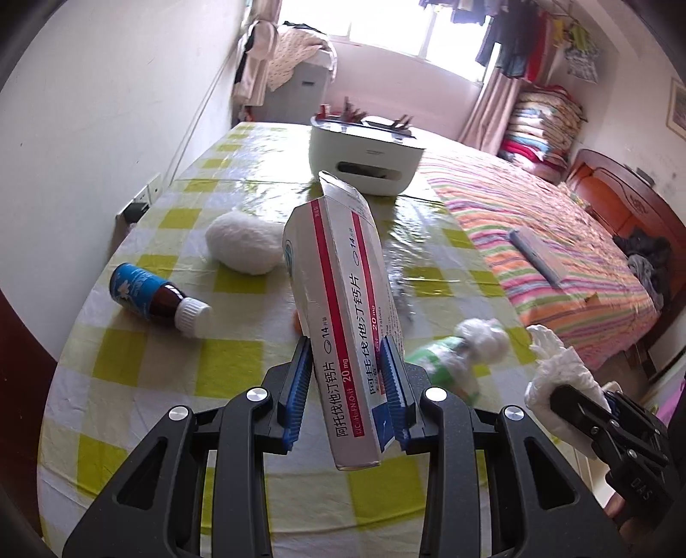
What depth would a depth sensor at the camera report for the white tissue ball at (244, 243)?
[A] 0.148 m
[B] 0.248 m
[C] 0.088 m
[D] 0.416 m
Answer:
[B]
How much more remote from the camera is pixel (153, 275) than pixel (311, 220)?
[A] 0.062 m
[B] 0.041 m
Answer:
[A]
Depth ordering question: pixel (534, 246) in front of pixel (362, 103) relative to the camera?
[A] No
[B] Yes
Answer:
[B]
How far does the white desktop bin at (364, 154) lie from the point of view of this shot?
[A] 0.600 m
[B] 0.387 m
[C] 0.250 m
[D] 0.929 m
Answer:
[B]
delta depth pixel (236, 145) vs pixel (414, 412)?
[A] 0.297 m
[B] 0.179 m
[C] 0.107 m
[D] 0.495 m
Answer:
[D]
